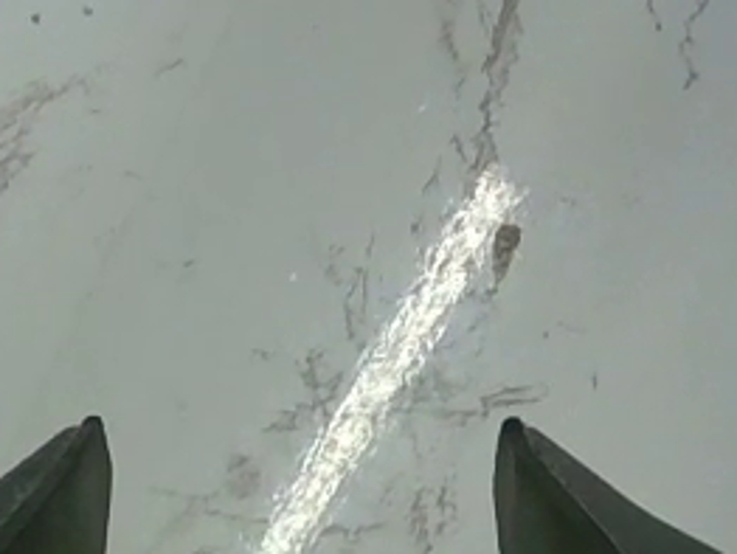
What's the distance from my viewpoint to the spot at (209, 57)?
Roughly 33.8 centimetres
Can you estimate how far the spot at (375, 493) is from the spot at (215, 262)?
Roughly 8.6 centimetres
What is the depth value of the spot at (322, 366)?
Roughly 31.9 centimetres
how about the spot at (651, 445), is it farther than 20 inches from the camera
Nope
